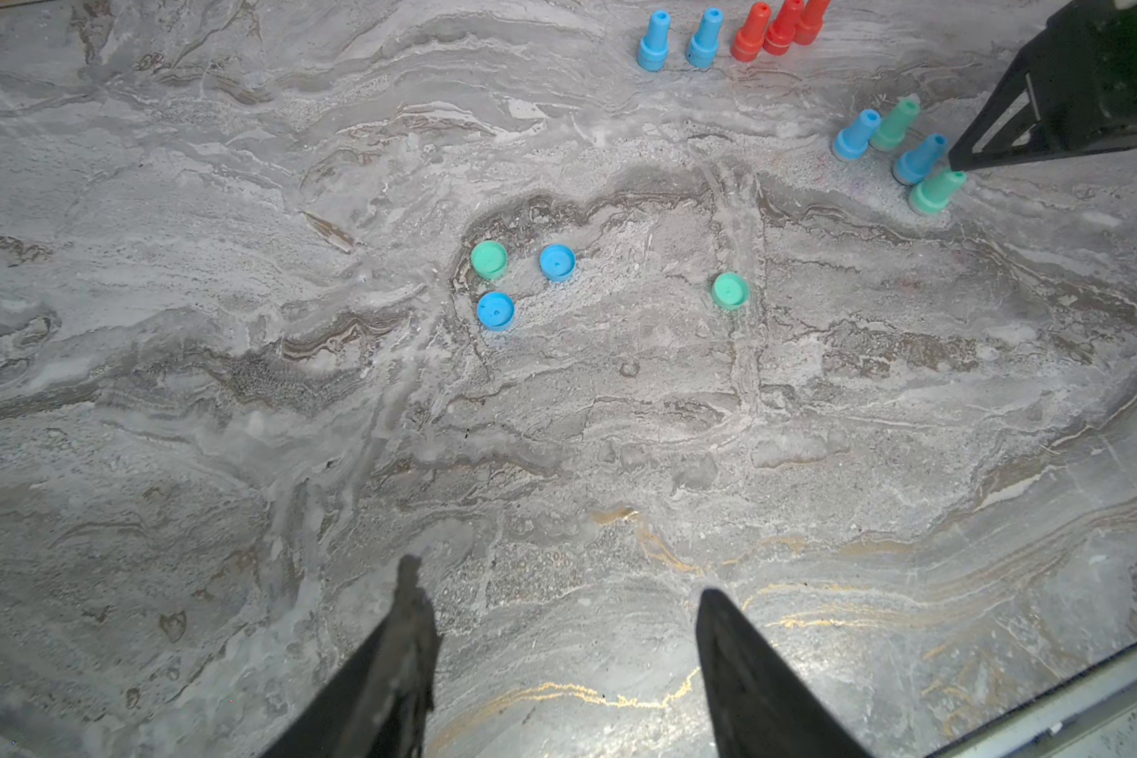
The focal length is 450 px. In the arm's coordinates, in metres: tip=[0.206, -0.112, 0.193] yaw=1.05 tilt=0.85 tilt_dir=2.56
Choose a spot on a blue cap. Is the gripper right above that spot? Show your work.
Blue cap: pixel (493, 306)
Where the gripper would land: (546, 578)
Gap right in the picture ≈ -0.039 m
Gap up in the picture ≈ 0.165 m
Picture right, in the arm's axes = (cos(yaw), sin(yaw)) = (cos(1.05), sin(1.05)) = (0.498, 0.867)
Picture up, in the arm's axes = (-sin(yaw), cos(yaw)) = (-0.867, 0.498)
Move = gap right · picture right + gap up · picture up = -0.039 · (0.498, 0.867) + 0.165 · (-0.867, 0.498) = (-0.162, 0.048) m
Target = tip + move = (0.206, -0.112) + (-0.162, 0.048) = (0.044, -0.064) m
Distance to move = √((-0.162)² + 0.048²) = 0.169 m
Lined up (within 0.02 m)? 0.169 ≥ 0.02, so no
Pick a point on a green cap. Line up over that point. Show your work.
Green cap: pixel (489, 258)
Where the gripper would land: (546, 578)
Gap right in the picture ≈ -0.044 m
Gap up in the picture ≈ 0.201 m
Picture right, in the arm's axes = (cos(yaw), sin(yaw)) = (cos(1.05), sin(1.05)) = (0.498, 0.867)
Picture up, in the arm's axes = (-sin(yaw), cos(yaw)) = (-0.867, 0.498)
Move = gap right · picture right + gap up · picture up = -0.044 · (0.498, 0.867) + 0.201 · (-0.867, 0.498) = (-0.196, 0.062) m
Target = tip + move = (0.206, -0.112) + (-0.196, 0.062) = (0.010, -0.050) m
Distance to move = √((-0.196)² + 0.062²) = 0.206 m
Lined up already (within 0.02 m)? 0.206 ≥ 0.02, so no
